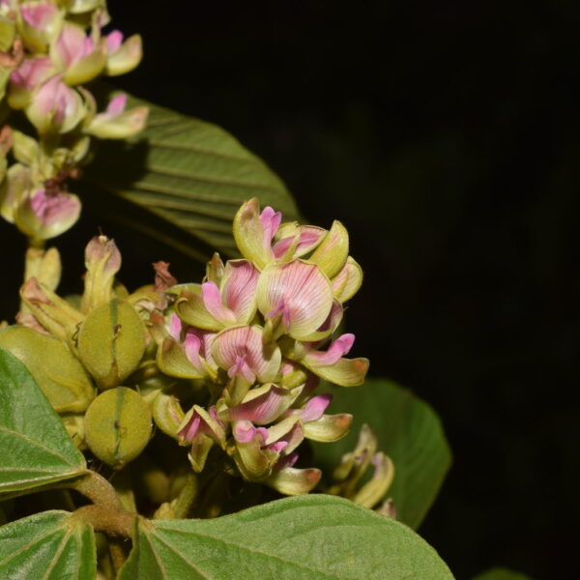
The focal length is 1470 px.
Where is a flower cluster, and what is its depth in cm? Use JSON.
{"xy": [261, 347], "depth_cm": 17.2}
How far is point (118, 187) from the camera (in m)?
0.26
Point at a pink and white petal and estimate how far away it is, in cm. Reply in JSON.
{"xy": [296, 296], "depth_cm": 17.1}
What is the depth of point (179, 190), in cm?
26.2
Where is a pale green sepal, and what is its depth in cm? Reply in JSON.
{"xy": [332, 250], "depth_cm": 17.7}
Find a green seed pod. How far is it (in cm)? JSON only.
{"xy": [111, 342], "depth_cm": 18.1}
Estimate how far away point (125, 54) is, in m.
0.23
